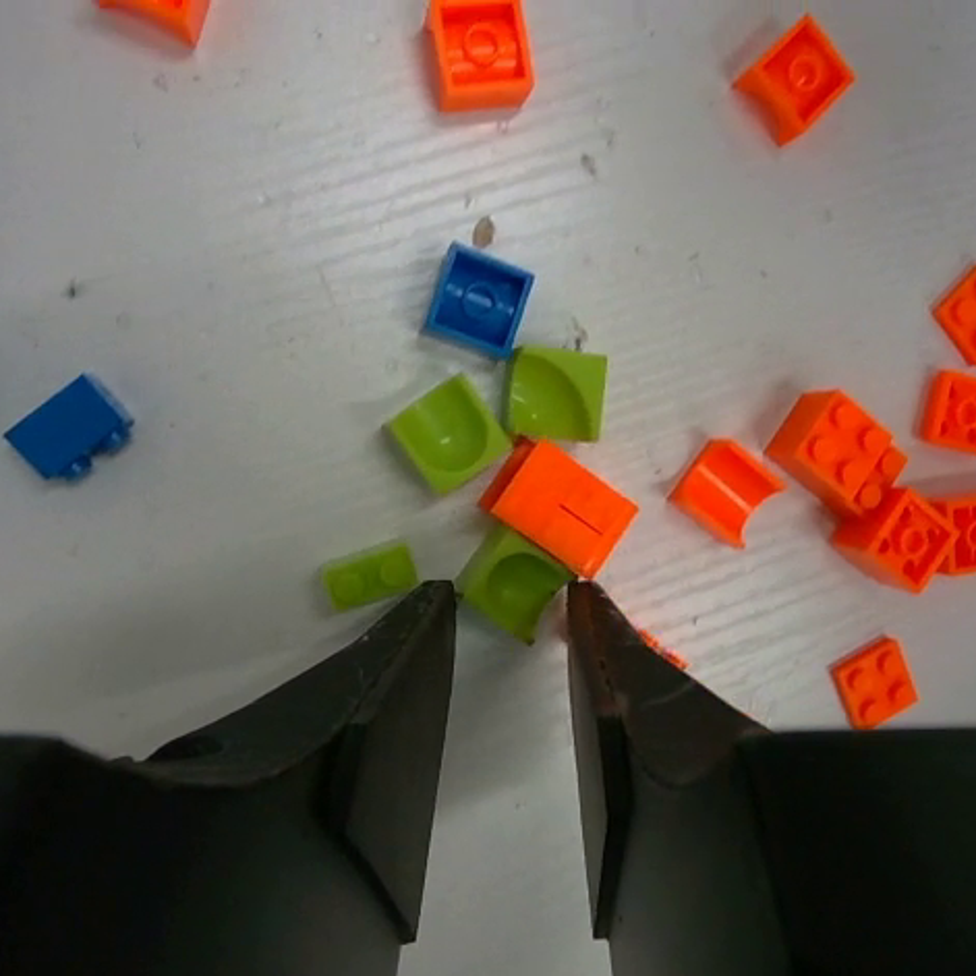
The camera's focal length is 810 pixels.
If the image were flipped horizontally, which would be further left, the green cube at pixel (448, 434) or the blue lego at pixel (79, 425)? the green cube
To guard the green cube at pixel (448, 434) against a sideways collision with the blue lego at pixel (79, 425), on which side of the green cube at pixel (448, 434) should a bumper go, right or left? left
